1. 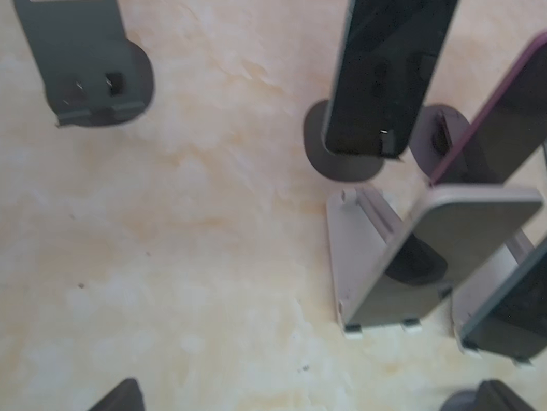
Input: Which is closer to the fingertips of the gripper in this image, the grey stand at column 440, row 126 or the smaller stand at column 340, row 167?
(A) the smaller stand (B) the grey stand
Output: (A) the smaller stand
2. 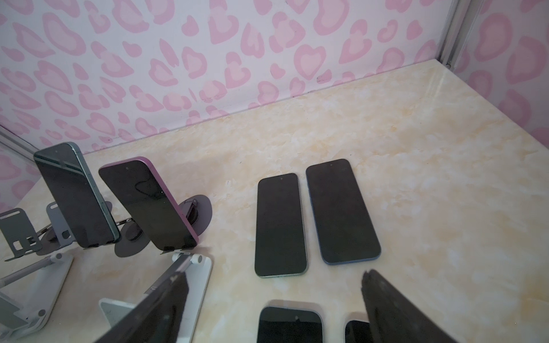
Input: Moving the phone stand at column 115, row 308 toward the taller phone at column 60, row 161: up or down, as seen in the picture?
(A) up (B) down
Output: (A) up
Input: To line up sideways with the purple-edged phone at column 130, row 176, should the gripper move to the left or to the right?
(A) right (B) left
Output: (B) left
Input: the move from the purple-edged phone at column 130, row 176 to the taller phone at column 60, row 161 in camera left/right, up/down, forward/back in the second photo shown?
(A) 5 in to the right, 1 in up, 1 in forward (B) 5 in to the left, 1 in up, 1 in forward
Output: (B) 5 in to the left, 1 in up, 1 in forward
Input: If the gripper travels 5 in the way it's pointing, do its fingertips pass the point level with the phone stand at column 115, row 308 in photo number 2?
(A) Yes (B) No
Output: (A) Yes
